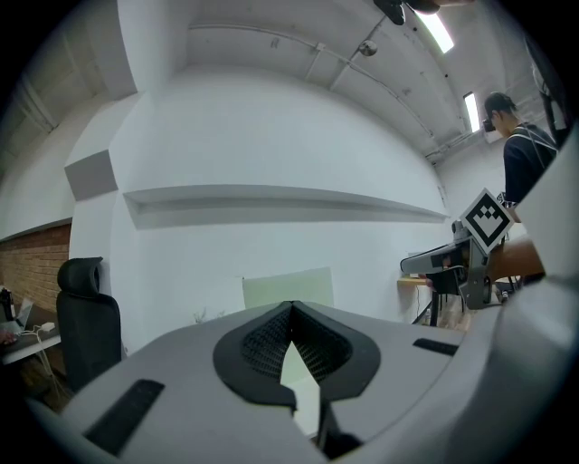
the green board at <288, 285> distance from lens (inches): 12.5
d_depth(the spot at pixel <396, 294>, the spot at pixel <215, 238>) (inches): 15.6
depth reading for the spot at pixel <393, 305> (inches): 40.3
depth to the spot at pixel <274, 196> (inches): 31.2
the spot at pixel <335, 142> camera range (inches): 36.7
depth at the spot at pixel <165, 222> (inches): 23.2
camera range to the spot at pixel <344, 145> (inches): 38.0
